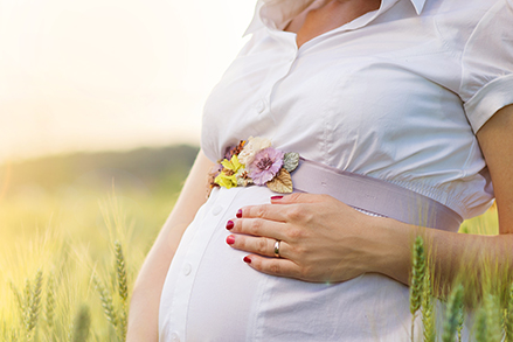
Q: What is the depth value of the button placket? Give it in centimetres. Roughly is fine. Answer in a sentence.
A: Relative to the camera, the button placket sits at a depth of 76cm.
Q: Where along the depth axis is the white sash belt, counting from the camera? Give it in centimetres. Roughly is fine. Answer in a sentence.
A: The distance from the camera to the white sash belt is 71cm.
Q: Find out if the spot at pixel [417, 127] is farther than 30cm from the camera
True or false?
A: True
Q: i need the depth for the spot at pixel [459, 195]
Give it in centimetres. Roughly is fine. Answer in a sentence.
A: The spot at pixel [459, 195] appears at a camera distance of 74cm.
